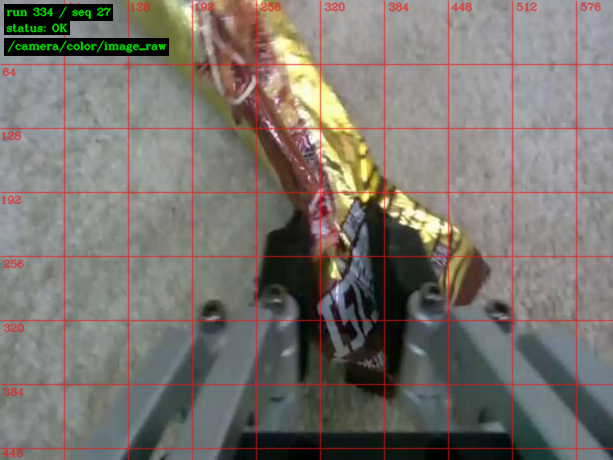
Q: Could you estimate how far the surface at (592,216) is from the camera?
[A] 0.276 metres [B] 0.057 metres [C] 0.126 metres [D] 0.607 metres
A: [C] 0.126 metres
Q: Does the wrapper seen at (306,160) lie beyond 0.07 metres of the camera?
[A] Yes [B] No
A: [A] Yes
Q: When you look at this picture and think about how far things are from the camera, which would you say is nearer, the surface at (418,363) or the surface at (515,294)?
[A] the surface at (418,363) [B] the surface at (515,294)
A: [A] the surface at (418,363)
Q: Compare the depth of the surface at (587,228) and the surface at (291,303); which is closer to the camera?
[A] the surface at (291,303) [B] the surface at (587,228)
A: [A] the surface at (291,303)
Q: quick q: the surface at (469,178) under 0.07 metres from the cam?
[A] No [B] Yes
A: [A] No
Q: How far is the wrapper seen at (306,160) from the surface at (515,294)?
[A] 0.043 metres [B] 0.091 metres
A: [B] 0.091 metres
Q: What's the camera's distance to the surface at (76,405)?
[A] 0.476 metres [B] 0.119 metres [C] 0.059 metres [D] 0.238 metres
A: [B] 0.119 metres
